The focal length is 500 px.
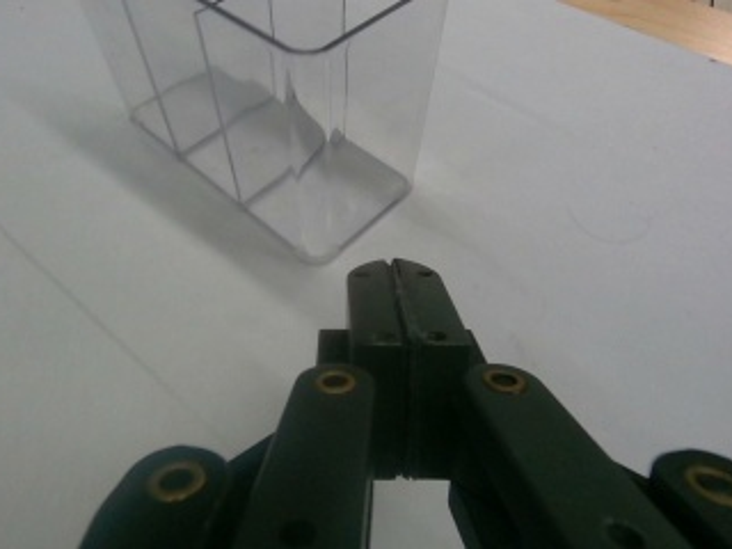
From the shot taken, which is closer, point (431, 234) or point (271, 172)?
point (271, 172)

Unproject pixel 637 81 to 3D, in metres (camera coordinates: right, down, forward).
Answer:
(0.137, -0.098, 0.256)

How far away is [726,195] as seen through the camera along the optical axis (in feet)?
0.708

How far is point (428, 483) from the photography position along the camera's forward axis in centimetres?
14.5

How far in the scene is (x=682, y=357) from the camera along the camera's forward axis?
0.568ft

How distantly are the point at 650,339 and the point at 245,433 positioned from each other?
14.0 cm

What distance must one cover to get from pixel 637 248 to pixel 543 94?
0.094 meters

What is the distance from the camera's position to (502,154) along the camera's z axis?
0.223m

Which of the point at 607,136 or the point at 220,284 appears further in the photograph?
the point at 607,136

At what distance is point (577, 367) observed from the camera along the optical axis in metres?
0.169

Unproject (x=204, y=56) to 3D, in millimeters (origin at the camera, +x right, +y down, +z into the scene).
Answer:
(-51, -68, 153)

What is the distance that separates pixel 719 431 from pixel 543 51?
0.656ft

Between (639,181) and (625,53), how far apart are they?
9.5 centimetres

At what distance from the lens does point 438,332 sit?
0.270ft

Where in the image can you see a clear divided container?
(319, 126)

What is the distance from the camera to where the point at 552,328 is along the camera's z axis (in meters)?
0.176

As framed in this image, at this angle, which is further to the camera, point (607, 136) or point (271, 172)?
point (607, 136)

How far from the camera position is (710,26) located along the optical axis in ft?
1.060
